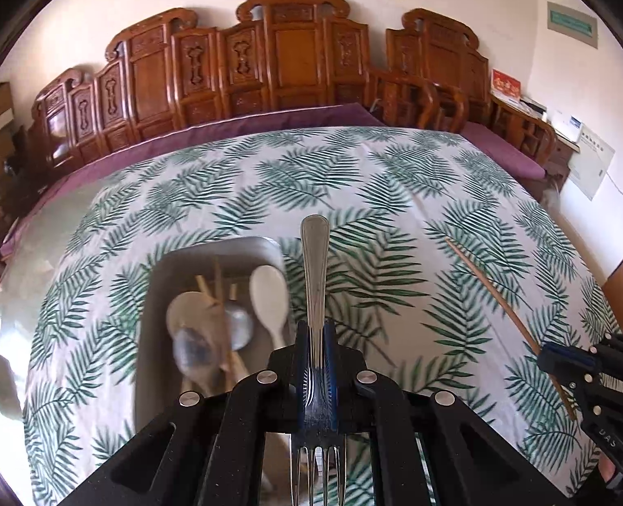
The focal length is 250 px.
Need depth of the point at (219, 191) from the camera. 36.4 centimeters
i need the depth for the point at (185, 336) 16.1 centimeters
For this image, determine the depth of the point at (140, 361). 13.9 centimeters
Is the point at (200, 176) further back in the scene than the point at (478, 288)? yes
how far away is the point at (133, 329) from the camera in this shot 20.8 centimeters
What is the direct line distance between the point at (133, 329) and the point at (140, 361)? 9.4 centimeters
Give me the range from the camera to the point at (250, 182). 37.8 centimeters
